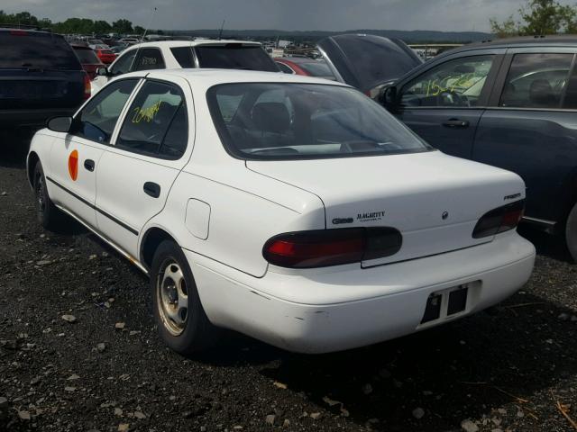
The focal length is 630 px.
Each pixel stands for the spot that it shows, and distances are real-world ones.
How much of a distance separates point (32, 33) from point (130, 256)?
6318 millimetres

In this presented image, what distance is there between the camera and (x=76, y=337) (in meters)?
3.58

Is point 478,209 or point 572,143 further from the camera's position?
point 572,143

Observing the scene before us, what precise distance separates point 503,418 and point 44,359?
2.31 meters

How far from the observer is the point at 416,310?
276 cm

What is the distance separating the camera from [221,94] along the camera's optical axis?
3.50 m

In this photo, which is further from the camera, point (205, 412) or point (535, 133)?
point (535, 133)

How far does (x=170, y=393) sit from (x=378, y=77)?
5.37m

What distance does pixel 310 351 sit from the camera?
2.66 metres

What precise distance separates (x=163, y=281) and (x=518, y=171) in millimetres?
3022

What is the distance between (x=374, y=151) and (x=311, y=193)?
34.4 inches

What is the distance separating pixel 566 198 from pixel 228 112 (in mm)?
2843

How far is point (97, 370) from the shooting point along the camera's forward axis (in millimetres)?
3211

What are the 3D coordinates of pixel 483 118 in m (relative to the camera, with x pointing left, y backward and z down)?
(-1.64, -5.29, -0.82)

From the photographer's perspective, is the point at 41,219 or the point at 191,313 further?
the point at 41,219

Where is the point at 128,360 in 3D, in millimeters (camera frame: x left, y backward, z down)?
(849, -3332, 768)

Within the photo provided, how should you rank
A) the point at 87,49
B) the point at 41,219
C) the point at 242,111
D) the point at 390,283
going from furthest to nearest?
1. the point at 87,49
2. the point at 41,219
3. the point at 242,111
4. the point at 390,283

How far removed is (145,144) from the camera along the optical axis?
3775mm

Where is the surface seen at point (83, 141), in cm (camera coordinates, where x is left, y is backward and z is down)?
(146, -448, -53)

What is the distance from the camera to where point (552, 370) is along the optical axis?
3.32 m

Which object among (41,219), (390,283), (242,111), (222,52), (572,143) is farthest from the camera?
(222,52)

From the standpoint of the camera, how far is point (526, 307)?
4.15m

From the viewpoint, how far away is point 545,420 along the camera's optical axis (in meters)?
2.85
